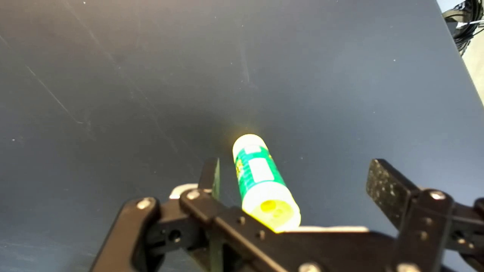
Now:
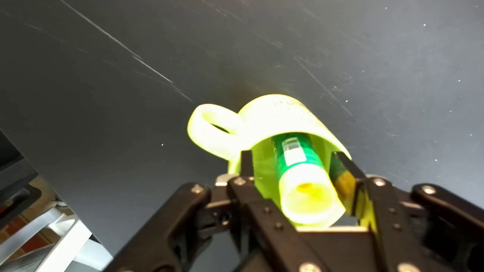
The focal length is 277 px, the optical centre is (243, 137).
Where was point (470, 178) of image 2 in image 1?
out of view
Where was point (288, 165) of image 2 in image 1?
moved
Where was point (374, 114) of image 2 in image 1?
out of view
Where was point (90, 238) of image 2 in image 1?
out of view
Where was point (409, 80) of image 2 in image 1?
out of view
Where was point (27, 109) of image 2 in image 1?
out of view
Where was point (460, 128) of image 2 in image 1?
out of view
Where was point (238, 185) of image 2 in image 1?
on the gripper
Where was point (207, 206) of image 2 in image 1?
on the gripper
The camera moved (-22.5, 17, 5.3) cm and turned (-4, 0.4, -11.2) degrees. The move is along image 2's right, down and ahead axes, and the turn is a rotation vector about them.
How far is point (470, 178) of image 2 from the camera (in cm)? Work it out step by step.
Same point in image 1: out of view, so can't triangulate
Depth by eye ≈ 29.4 cm
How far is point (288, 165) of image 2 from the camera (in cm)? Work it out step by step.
Same point in image 1: it moved, so can't triangulate
Depth by eye ≈ 16.3 cm
